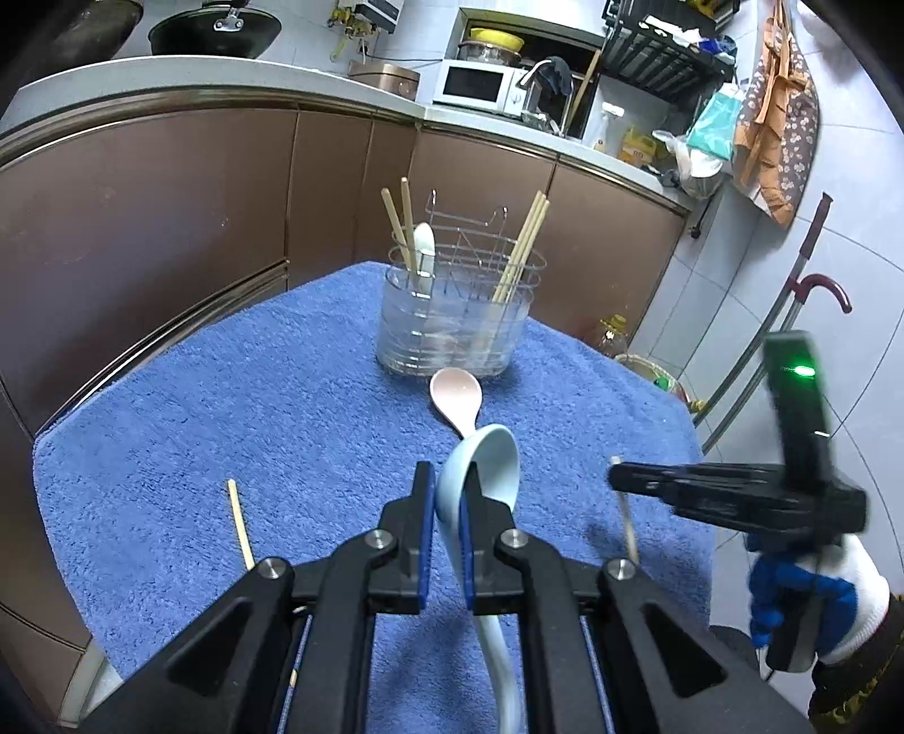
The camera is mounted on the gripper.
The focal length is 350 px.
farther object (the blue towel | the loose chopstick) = The blue towel.
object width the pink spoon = 6 centimetres.
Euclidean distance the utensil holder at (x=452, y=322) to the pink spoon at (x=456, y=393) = 7 centimetres.
